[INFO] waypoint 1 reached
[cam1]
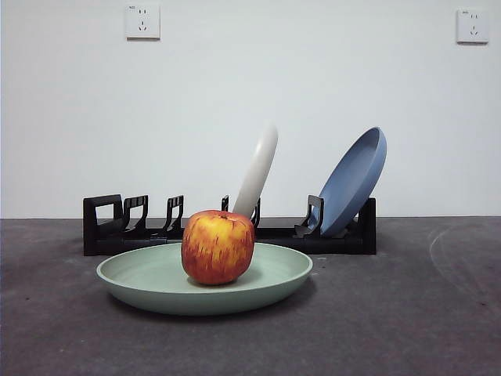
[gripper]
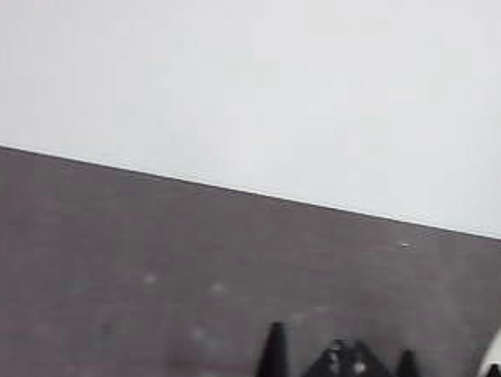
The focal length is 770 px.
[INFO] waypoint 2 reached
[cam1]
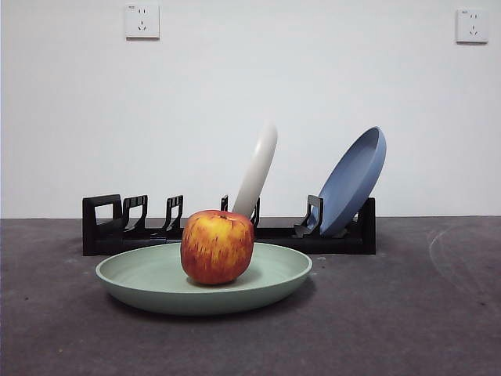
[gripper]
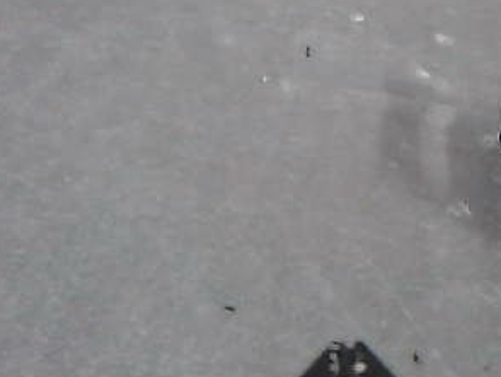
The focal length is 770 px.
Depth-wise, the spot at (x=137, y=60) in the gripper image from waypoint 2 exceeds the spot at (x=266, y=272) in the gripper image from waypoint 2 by 12.7 cm.
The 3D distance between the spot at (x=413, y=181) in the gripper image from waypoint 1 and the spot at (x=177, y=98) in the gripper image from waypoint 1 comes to 28.7 cm.
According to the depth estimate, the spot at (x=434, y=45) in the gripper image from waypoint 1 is 80.7 cm from the camera.
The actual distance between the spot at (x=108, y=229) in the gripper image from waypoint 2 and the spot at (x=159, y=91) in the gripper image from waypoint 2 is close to 11.8 cm.
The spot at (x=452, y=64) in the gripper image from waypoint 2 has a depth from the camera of 51.1 cm.
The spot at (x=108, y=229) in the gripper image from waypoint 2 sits 31.6 cm from the camera.
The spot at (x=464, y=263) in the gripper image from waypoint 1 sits 87.7 cm from the camera.
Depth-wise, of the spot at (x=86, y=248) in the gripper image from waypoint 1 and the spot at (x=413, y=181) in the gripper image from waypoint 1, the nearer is the spot at (x=86, y=248) in the gripper image from waypoint 1.
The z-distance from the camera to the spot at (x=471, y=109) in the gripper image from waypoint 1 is 85.0 cm.
